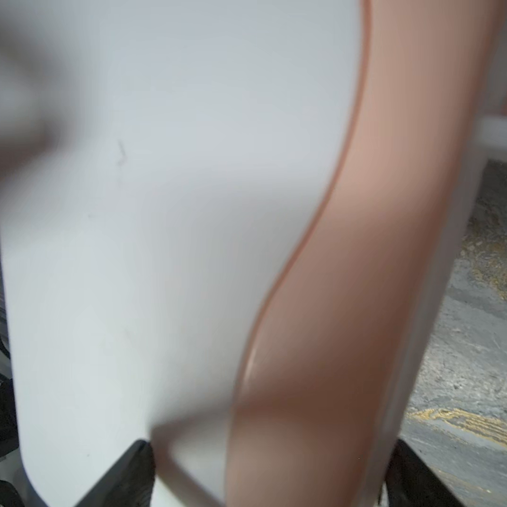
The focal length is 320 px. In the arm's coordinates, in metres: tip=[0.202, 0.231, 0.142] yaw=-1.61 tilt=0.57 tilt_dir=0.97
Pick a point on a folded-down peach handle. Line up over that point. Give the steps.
Folded-down peach handle: pixel (424, 101)
Where the gripper would land: (372, 327)
Offset right in the picture ~ 0.036 m
Offset up in the picture ~ 0.082 m
Picture right, in the arm's axes = (cos(yaw), sin(yaw)) = (cos(-1.61), sin(-1.61)) = (-0.039, -0.999)
Picture up, in the arm's axes = (-sin(yaw), cos(yaw)) = (0.999, -0.039)
Move = offset right * picture right + offset up * picture up = 0.036 * (-0.039, -0.999) + 0.082 * (0.999, -0.039) = (0.081, -0.039) m
Goal = tip + move = (0.202, 0.231) + (0.081, -0.039) = (0.283, 0.192) m
Length of the move = sqrt(0.081**2 + (-0.039)**2) = 0.090 m
Lined up before the move (within 0.02 m)? 0.090 >= 0.02, so no
